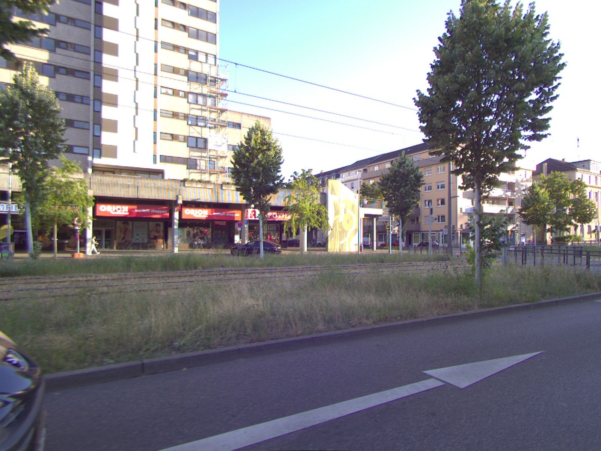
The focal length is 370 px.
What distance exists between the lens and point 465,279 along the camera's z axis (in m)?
8.03

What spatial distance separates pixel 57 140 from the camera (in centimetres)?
1501

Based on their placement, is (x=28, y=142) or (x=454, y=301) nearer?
(x=454, y=301)

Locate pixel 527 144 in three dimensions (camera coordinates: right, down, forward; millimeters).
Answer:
(5463, -1858, 8705)

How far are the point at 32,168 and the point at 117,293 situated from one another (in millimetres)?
10495

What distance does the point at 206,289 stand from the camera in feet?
22.9

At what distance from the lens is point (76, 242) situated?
3716cm

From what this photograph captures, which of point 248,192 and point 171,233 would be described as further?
point 171,233

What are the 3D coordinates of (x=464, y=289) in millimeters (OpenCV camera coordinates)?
(3596, 1342, 7947)

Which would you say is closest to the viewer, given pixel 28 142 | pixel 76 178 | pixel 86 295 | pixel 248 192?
pixel 86 295

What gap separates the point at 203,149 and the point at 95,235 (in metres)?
17.1

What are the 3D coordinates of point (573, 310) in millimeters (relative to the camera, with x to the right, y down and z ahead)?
(5181, 1554, 6838)

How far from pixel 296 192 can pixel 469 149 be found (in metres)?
27.0

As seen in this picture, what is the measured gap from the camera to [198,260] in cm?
1552

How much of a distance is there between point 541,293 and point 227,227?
129 feet

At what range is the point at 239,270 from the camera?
13341mm

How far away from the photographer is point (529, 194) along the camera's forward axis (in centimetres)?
3357

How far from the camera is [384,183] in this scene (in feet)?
80.7

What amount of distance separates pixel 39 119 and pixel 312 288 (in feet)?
40.8

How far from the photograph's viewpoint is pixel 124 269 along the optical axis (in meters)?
14.0

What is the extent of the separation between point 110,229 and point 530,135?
4268 cm

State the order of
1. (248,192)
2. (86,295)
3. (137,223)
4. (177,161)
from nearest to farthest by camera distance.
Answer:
(86,295) → (248,192) → (137,223) → (177,161)

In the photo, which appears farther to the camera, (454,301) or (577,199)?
(577,199)
